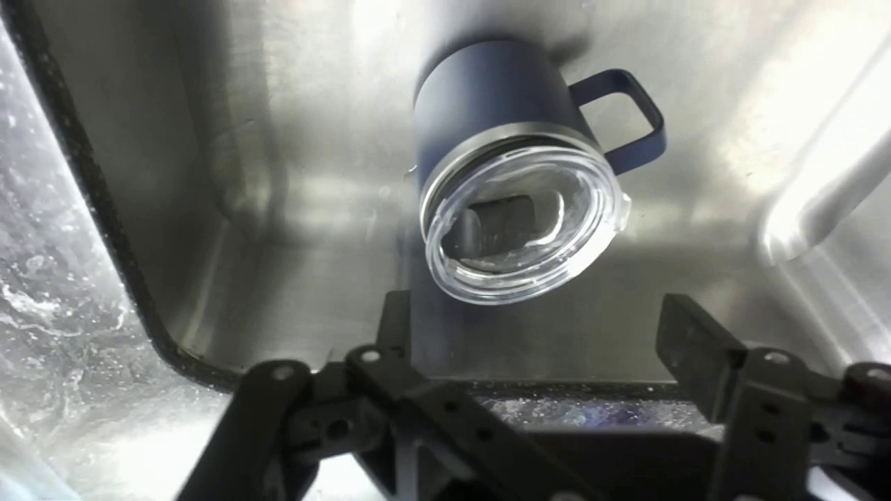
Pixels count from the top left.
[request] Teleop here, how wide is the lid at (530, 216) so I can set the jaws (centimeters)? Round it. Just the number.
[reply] 9
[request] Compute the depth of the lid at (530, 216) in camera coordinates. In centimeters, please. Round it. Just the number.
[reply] 23
